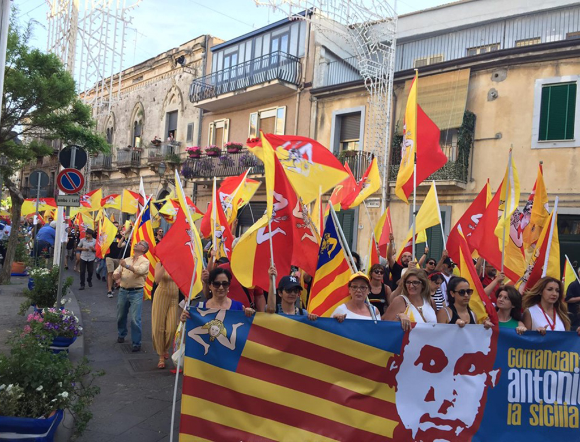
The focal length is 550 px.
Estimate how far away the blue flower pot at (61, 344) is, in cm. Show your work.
Edge pixels: (50, 348), (76, 337)
Physical size ≈ 35.2 cm
Apparent size = √((76 - 50)² + (348 - 337)²) = 28 px
Depth = focal length · physical size / apparent size = 550 · 35.2 / 28 = 691.4 cm
